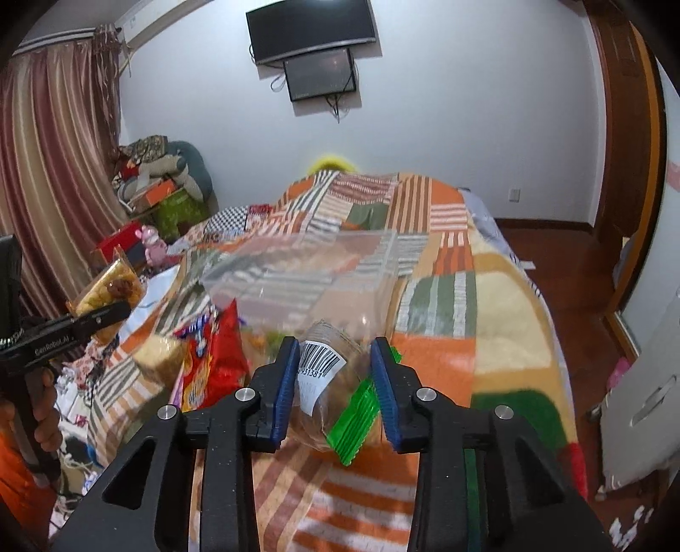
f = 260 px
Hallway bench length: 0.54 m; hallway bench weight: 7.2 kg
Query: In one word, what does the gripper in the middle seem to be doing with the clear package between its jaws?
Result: Grasping
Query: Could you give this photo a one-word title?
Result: Bedroom
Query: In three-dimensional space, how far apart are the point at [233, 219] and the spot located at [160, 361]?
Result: Approximately 38.7 inches.
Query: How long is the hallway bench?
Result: The hallway bench is 0.54 m long.
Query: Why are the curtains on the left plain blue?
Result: They aren't plain blue; they have reddish and beige stripes.
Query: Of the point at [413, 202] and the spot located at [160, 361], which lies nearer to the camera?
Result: The spot located at [160, 361].
